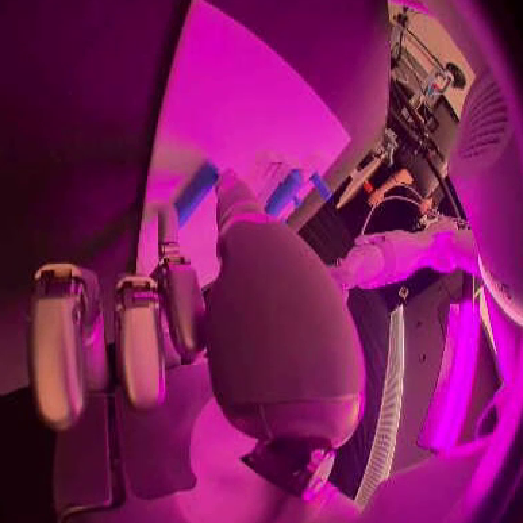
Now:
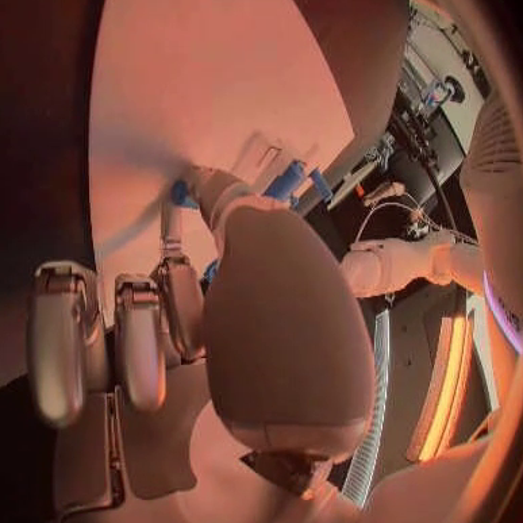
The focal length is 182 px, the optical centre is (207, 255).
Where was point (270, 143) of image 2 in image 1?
[272, 159]
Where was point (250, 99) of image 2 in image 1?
[255, 131]
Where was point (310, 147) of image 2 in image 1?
[307, 157]
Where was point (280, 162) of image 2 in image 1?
[281, 173]
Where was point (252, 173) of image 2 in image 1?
[258, 184]
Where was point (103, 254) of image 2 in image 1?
[145, 252]
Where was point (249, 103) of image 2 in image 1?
[254, 134]
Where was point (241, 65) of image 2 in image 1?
[248, 111]
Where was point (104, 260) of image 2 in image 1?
[145, 256]
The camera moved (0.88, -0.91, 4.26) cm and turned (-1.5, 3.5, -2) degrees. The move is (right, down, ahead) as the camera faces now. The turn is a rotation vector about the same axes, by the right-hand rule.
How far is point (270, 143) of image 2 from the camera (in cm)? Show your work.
Match in image 1: (272, 159)
Lens distortion: too large to triangulate
Estimated depth ~ 12.0 cm
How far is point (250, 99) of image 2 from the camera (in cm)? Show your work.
Match in image 1: (255, 131)
Lens distortion: too large to triangulate
Estimated depth ~ 9.3 cm
